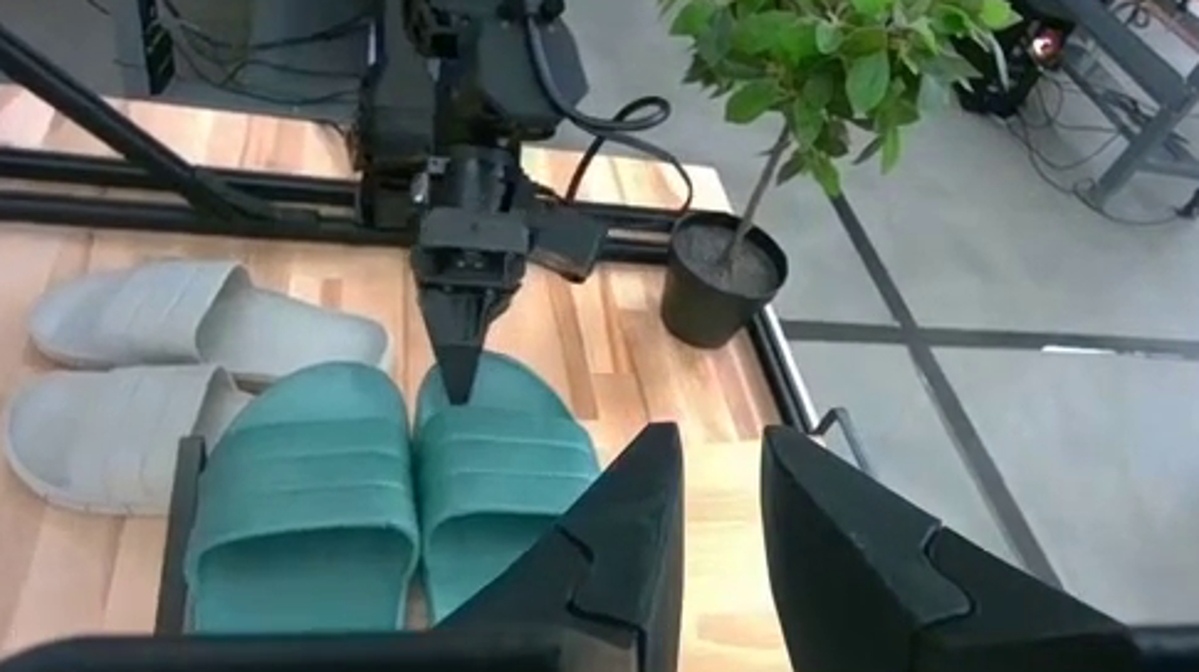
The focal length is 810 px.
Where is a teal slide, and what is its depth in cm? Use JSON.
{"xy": [302, 554], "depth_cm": 38.4}
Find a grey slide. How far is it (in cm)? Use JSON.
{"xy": [164, 312], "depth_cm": 58.8}
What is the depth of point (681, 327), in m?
0.809
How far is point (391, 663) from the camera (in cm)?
3.4
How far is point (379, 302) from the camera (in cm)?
73.4
